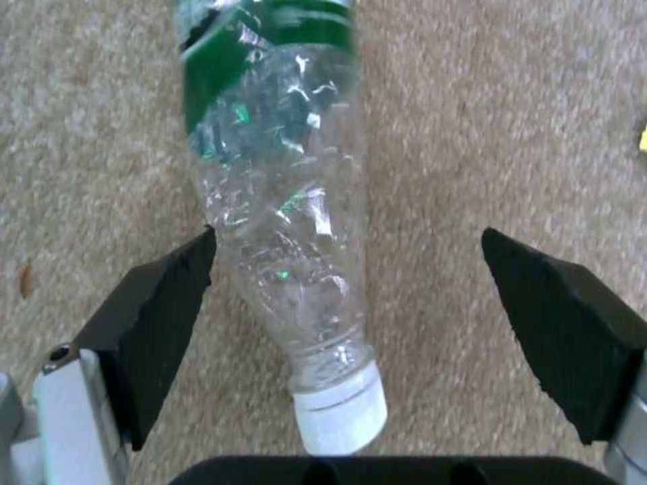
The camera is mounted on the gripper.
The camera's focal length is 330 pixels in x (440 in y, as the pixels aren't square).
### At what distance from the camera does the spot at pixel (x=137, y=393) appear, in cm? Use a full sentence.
The range from the camera to the spot at pixel (x=137, y=393) is 7.3 centimeters.

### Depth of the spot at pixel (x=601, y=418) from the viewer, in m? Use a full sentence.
The depth of the spot at pixel (x=601, y=418) is 0.075 meters.

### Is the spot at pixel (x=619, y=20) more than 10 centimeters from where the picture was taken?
yes

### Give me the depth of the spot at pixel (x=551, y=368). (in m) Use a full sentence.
From the viewpoint of this photo, the spot at pixel (x=551, y=368) is 0.091 meters away.

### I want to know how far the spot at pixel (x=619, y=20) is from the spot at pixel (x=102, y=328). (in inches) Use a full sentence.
The distance separating the spot at pixel (x=619, y=20) and the spot at pixel (x=102, y=328) is roughly 10.0 inches.

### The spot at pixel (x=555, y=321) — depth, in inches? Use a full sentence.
The spot at pixel (x=555, y=321) has a depth from the camera of 3.5 inches.

